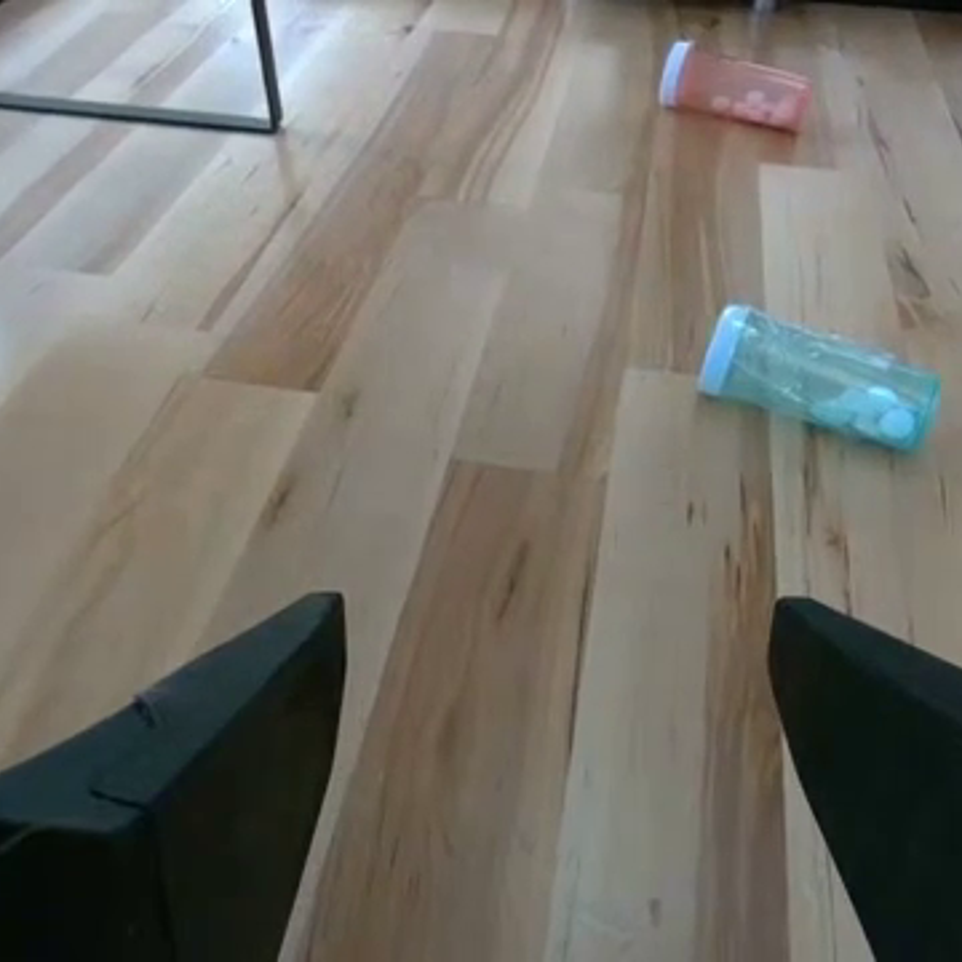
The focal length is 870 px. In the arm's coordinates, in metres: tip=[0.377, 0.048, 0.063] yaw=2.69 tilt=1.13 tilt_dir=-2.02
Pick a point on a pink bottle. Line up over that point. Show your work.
Pink bottle: pixel (733, 89)
Spot straight below the gripper: (550, 877)
Error right in the picture ~ 0.092 m
Error up in the picture ~ 0.327 m
Picture right, in the arm's axes = (cos(yaw), sin(yaw)) = (cos(2.69), sin(2.69)) = (-0.900, 0.436)
Picture up, in the arm's axes = (-sin(yaw), cos(yaw)) = (-0.436, -0.900)
Move = error right * picture right + error up * picture up = 0.092 * (-0.900, 0.436) + 0.327 * (-0.436, -0.900) = (-0.225, -0.254) m
Goal = tip + move = (0.377, 0.048) + (-0.225, -0.254) = (0.152, -0.206) m
Distance to move = sqrt((-0.225)**2 + (-0.254)**2) = 0.339 m
Lined up before the move (within 0.02 m)? 0.339 >= 0.02, so no
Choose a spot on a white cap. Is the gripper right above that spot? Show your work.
White cap: pixel (685, 44)
Spot straight below the gripper: (550, 877)
Error right in the picture ~ 0.072 m
Error up in the picture ~ 0.343 m
Picture right, in the arm's axes = (cos(yaw), sin(yaw)) = (cos(2.69), sin(2.69)) = (-0.900, 0.436)
Picture up, in the arm's axes = (-sin(yaw), cos(yaw)) = (-0.436, -0.900)
Move = error right * picture right + error up * picture up = 0.072 * (-0.900, 0.436) + 0.343 * (-0.436, -0.900) = (-0.214, -0.277) m
Goal = tip + move = (0.377, 0.048) + (-0.214, -0.277) = (0.163, -0.229) m
Distance to move = sqrt((-0.214)**2 + (-0.277)**2) = 0.350 m
Lined up (within 0.02 m)? 0.350 >= 0.02, so no
